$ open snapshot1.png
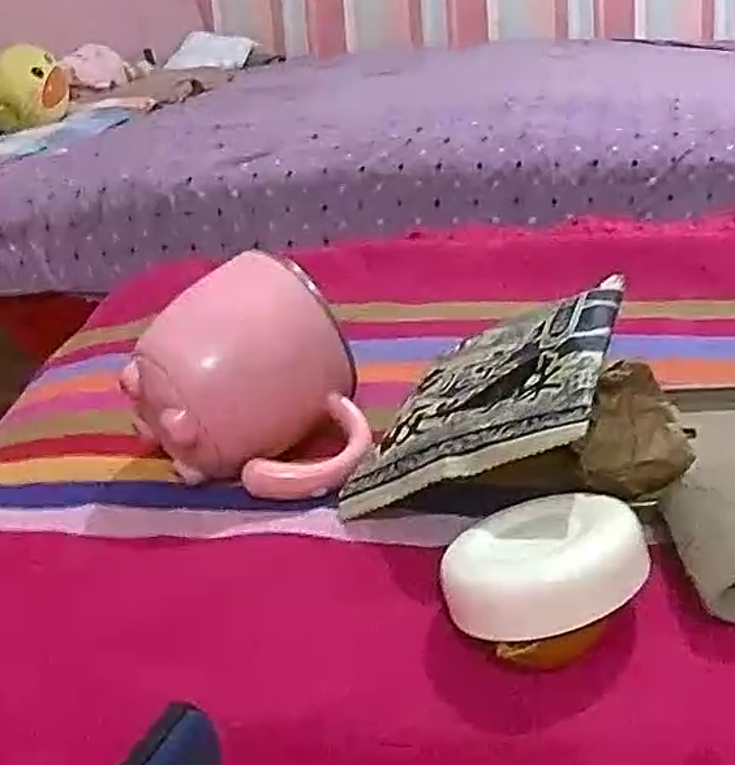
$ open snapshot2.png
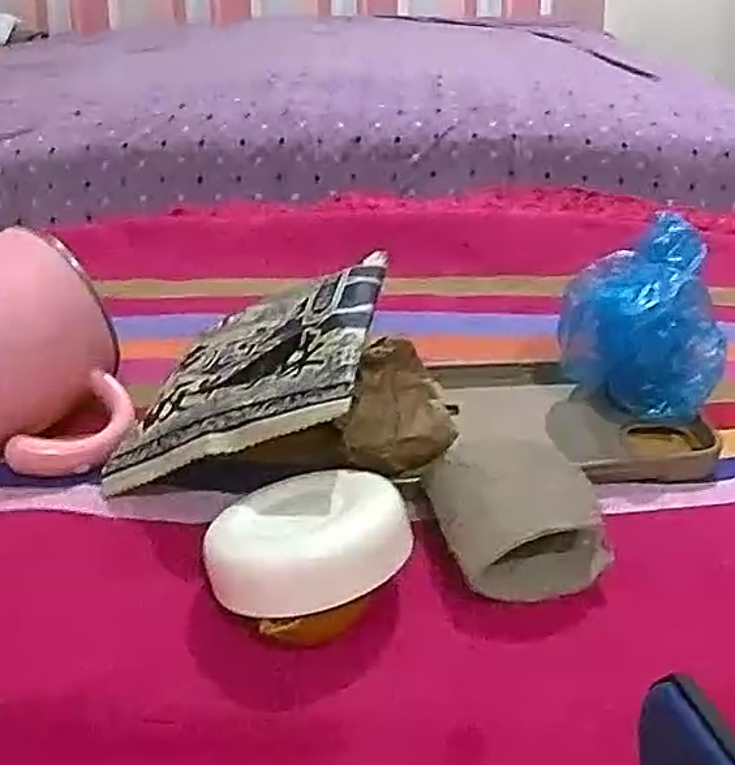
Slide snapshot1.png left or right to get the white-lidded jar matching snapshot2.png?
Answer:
Left.
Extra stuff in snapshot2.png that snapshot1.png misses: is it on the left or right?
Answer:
Right.
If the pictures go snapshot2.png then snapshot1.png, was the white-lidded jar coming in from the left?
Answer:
Yes.
